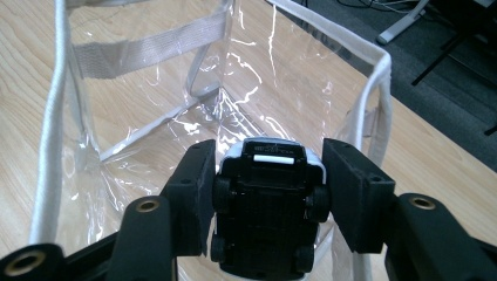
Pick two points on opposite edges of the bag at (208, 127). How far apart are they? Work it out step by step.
Real size ≈ 18.6 cm
Endpoints: (43, 127), (389, 127)
Size in pixels = 389 − 43 = 346 px
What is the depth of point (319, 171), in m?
0.092
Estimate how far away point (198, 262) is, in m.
0.258
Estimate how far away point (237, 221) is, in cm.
9.2
